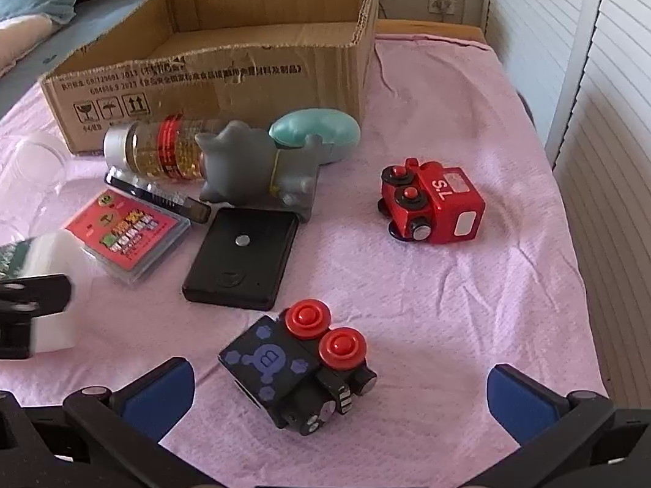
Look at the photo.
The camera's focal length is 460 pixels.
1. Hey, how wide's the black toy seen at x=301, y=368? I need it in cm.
4.8cm
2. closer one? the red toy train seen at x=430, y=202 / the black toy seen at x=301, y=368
The black toy
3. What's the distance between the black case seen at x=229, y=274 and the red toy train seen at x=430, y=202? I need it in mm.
114mm
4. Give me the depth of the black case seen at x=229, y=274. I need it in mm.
235mm
